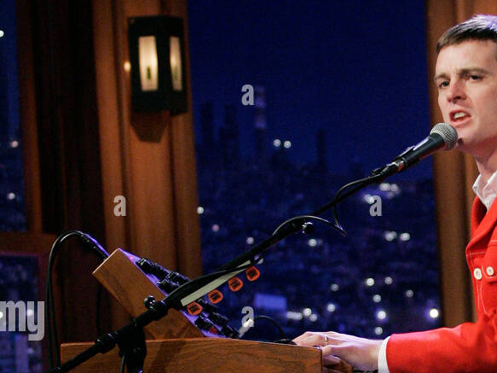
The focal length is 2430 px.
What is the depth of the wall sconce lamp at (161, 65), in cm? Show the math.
Opposite edges: (154, 15), (159, 112)
True span across the line of sight ≈ 33.6 cm
Apparent span = √((159 − 154)² + (112 − 15)²) = 97 px
Distance from the camera = focal length × true span ÷ apparent span = 2430 × 33.6 ÷ 97 = 841.7 cm
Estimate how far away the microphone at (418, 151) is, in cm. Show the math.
Opposite edges: (383, 173), (458, 137)
True span across the line of sight ≈ 15.9 cm
Apparent span = √((458 − 383)² + (173 − 137)²) = 83 px
Distance from the camera = focal length × true span ÷ apparent span = 2430 × 15.9 ÷ 83 = 465.5 cm
